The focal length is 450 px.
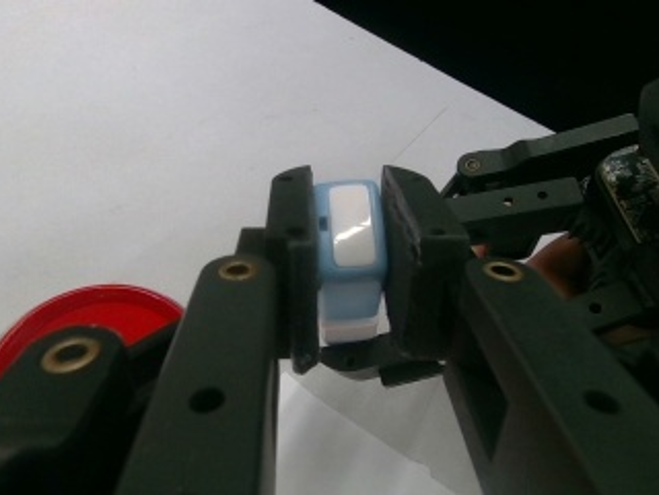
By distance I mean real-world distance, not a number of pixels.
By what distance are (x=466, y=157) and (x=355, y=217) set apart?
0.233 ft

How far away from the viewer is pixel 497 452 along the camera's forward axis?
0.219 feet

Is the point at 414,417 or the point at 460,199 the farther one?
the point at 414,417

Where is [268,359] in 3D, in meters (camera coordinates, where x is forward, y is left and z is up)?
(0.060, 0.008, -0.015)

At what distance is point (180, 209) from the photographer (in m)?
0.234

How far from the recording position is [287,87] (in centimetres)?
33.8

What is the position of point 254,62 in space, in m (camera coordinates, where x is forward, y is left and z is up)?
(0.347, 0.059, 0.144)

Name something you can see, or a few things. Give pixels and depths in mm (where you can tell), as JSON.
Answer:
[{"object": "red round lid", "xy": [73, 320]}, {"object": "small blue-and-white case", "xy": [351, 256], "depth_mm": 99}]

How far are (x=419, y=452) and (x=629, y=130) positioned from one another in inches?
5.60

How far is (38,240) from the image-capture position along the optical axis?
199 millimetres

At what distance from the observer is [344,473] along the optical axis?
0.572 feet

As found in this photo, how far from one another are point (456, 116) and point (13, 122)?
31.7 centimetres

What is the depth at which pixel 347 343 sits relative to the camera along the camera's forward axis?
13.4cm

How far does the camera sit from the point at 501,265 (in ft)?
0.264

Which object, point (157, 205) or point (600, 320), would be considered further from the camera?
point (157, 205)

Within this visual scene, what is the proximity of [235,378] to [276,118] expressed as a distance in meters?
0.276

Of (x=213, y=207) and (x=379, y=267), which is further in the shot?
(x=213, y=207)

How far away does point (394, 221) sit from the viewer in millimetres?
97
